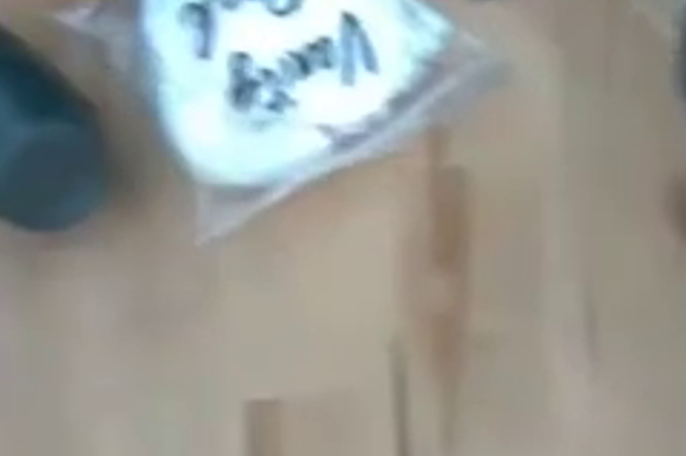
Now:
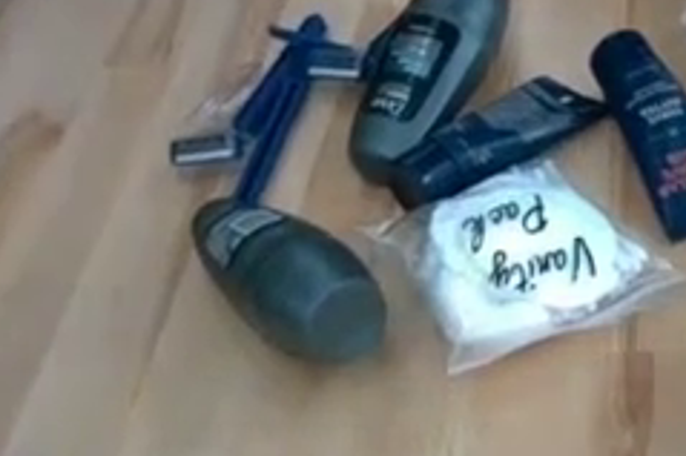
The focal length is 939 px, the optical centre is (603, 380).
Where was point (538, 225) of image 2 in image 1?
[289, 2]
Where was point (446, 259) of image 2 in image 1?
[168, 70]
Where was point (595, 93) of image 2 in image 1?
out of view
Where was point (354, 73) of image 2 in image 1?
out of view
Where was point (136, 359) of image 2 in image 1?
out of view
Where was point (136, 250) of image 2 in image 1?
out of view
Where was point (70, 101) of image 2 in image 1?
out of view
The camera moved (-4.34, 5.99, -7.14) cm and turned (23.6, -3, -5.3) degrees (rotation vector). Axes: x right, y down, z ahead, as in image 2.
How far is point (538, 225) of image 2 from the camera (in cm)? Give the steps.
Same point in image 1: (289, 2)
Lens distortion: small
With the camera's turn undone = (289, 2) rotated by (-23.6, 3, 5.3) degrees = (381, 387)
Parallax in y = 387 - 225 = 162 px
Pixels from centre = 387 - 380 = 7 px
Depth = (focal length × move down - pixels from centre × move ahead) / parallax = (939 × 5.99 - 7 × (-7.14)) / 162 = (5624.61 - (-49.98)) / 162 = 5674.59 / 162 = 35.0 cm
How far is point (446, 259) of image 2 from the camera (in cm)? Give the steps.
Same point in image 1: (168, 70)
Lens distortion: small
With the camera's turn undone = (168, 70) rotated by (-23.6, 3, 5.3) degrees = (259, 436)
Parallax in x = 259 - 446 = -187 px
Pixels from centre = 259 - 603 = -344 px
Depth = (focal length × move right - pixels from centre × move ahead) / parallax = (939 × (-4.34) - (-344) × (-7.14)) / (-187) = (-4075.26 - 2456.16) / (-187) = -6531.42 / (-187) = 34.9 cm
